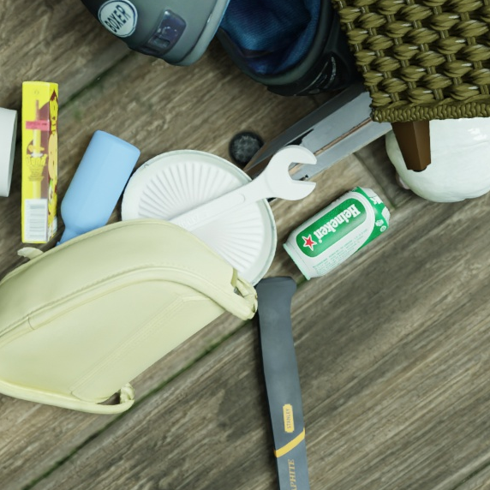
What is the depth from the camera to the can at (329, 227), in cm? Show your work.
Edge pixels: (294, 263), (381, 199)
Actual span across the view ~ 10.5 cm
Span in the image = sqrt((381 - 294)**2 + (263 - 199)**2) = 108 px
Focal length ~ 790 px
Distance = focal length * actual span / span in the image = 790 * 10.5 / 108 = 76.8 cm
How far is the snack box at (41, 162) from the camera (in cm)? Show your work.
Edge pixels: (39, 81), (39, 244)
Actual span across the view ~ 15.5 cm
Span in the image = 244 - 81 = 163 px
Distance = focal length * actual span / span in the image = 790 * 15.5 / 163 = 75.1 cm
